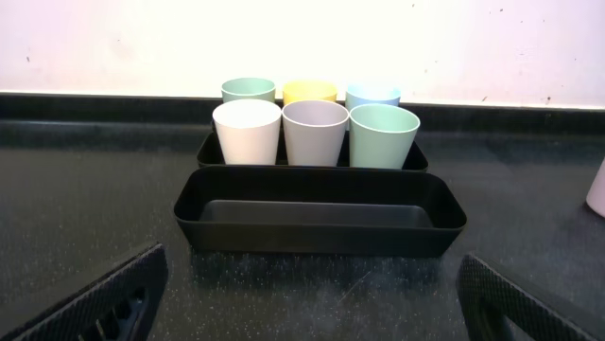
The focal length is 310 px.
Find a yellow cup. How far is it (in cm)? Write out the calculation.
Position in the image: (301, 90)
Opposite edges: (282, 93), (336, 89)
Size in pixels = √((336 - 282)² + (93 - 89)²) = 54 px
Actual size ≈ 8.0 cm
Distance from the camera = focal length · actual size / size in pixels = 310 · 8.0 / 54 = 45.9 cm
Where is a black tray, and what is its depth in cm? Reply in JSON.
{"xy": [252, 208], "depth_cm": 33.7}
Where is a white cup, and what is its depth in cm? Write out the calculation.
Position in the image: (247, 117)
Opposite edges: (216, 132), (278, 132)
Size in pixels = 278 - 216 = 62 px
Actual size ≈ 6.6 cm
Distance from the camera = focal length · actual size / size in pixels = 310 · 6.6 / 62 = 33.0 cm
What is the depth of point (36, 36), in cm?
47.3
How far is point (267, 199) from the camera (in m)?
0.34
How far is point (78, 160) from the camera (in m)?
0.42
